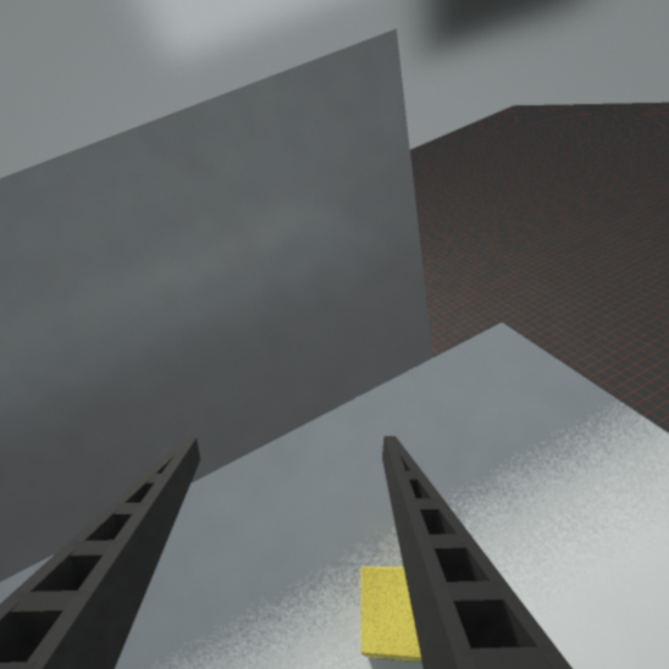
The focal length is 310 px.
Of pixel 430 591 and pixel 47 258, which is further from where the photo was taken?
pixel 47 258

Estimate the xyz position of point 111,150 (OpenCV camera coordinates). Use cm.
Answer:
(-30.2, -24.9, 42.5)

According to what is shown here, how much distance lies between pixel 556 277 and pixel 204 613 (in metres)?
2.169

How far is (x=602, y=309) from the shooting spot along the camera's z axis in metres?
1.587

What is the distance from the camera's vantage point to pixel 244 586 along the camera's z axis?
35.4 cm

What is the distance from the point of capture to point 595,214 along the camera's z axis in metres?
2.188

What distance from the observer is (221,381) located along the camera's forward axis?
0.700 meters

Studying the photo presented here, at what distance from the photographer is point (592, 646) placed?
25.7 cm

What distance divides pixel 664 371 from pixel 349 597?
163.6 centimetres

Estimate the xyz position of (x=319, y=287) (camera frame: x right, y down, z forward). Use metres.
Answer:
(-0.032, -0.099, 0.660)

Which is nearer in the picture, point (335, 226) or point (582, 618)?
point (582, 618)

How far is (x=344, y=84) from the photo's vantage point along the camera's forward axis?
481mm

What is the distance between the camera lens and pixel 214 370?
67.8 centimetres

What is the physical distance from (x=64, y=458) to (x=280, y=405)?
1.511 feet

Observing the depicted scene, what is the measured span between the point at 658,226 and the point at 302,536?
268.8 centimetres

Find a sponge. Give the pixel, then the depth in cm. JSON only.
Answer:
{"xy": [386, 615], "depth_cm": 28.3}

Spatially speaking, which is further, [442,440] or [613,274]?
[613,274]

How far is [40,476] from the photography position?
2.183ft
